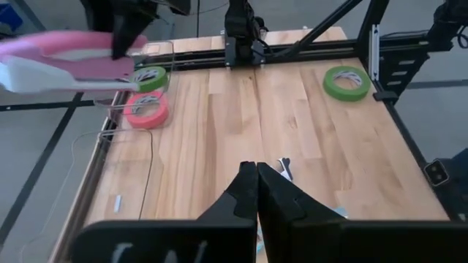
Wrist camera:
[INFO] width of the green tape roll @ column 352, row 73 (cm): 11.9
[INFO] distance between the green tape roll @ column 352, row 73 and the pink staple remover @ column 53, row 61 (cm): 68.7
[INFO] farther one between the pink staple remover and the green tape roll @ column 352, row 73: green tape roll
